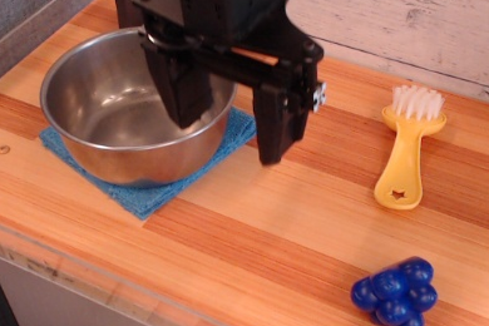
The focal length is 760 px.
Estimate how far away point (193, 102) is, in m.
0.388
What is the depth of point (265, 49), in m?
0.320
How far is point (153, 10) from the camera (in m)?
0.349
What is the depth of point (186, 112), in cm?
38.6
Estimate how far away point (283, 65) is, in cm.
32.9
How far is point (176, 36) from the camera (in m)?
0.364
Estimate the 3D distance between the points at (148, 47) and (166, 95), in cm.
2.8
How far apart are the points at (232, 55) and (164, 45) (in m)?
0.034
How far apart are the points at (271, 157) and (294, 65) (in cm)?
4.8
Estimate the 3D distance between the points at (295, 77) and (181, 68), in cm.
6.8
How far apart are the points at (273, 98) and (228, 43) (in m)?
0.031
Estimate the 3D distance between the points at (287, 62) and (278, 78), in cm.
0.9
